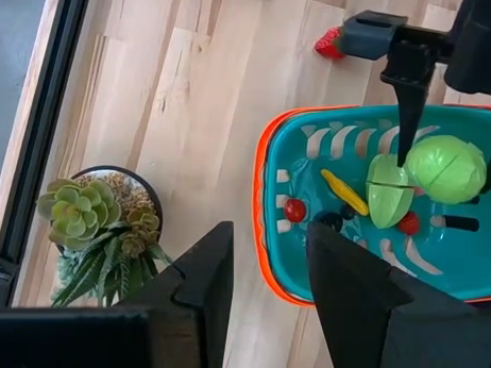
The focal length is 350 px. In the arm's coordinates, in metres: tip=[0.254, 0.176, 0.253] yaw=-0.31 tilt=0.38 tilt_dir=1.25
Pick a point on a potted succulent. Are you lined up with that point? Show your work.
Potted succulent: pixel (94, 221)
Where the gripper would land: (256, 208)
Gap right in the picture ≈ -0.140 m
Gap up in the picture ≈ -0.011 m
Picture right, in the arm's axes = (cos(yaw), sin(yaw)) = (cos(-0.31), sin(-0.31)) = (0.952, -0.305)
Picture up, in the arm's axes = (-sin(yaw), cos(yaw)) = (0.305, 0.952)
Move = gap right × picture right + gap up × picture up = -0.140 × (0.952, -0.305) + (-0.011) × (0.305, 0.952) = (-0.137, 0.032) m
Target = tip + move = (0.254, 0.176) + (-0.137, 0.032) = (0.117, 0.208) m
Distance to move = √((-0.137)² + 0.032²) = 0.141 m
Lined up (within 0.02 m)? 0.141 ≥ 0.02, so no
